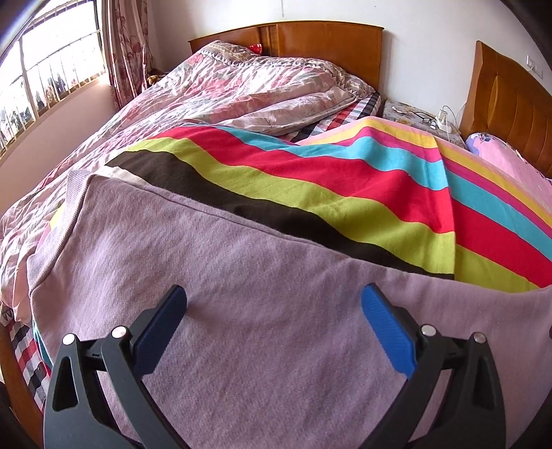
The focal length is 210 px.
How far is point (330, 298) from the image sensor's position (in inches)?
4.27

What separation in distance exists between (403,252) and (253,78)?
118.0 centimetres

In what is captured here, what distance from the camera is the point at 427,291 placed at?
101mm

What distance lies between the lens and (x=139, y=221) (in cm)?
13.4

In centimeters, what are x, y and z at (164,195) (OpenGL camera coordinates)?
(-8.6, 2.5, -14.9)

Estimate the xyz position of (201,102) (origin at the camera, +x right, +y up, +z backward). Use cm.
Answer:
(-36.2, 61.4, -87.7)

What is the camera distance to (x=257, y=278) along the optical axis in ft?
0.381

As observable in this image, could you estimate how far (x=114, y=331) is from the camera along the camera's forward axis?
0.206ft

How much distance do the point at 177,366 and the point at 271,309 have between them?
6.1 cm

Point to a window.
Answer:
(44,83)

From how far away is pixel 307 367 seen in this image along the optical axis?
8.8 cm

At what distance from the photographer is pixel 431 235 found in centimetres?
14.7

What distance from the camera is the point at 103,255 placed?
11.9 cm

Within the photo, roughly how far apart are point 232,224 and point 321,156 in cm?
14.4

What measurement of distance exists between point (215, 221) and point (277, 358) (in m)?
0.091

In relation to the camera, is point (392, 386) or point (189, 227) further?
point (189, 227)

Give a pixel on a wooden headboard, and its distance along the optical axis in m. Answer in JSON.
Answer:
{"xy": [311, 45], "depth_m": 0.964}

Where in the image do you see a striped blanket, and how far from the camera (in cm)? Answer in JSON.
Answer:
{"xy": [344, 179], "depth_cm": 19.6}

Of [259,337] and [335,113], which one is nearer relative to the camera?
[259,337]

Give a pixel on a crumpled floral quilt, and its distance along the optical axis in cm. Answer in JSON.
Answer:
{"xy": [240, 87], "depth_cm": 96.1}

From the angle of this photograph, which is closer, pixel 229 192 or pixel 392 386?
pixel 392 386
